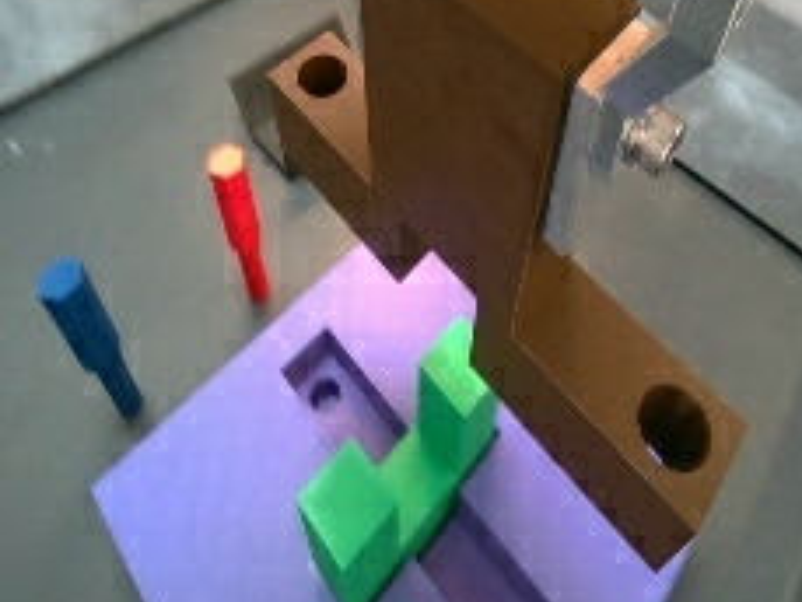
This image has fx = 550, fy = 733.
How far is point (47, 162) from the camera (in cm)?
46.5
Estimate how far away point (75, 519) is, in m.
0.32
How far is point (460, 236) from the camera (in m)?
0.16
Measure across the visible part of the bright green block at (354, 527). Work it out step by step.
Physical span ≈ 5.5 cm
Opposite edges: (319, 474), (387, 576)
Span in pixels = √((387 − 319)² + (576 − 474)²) = 123 px
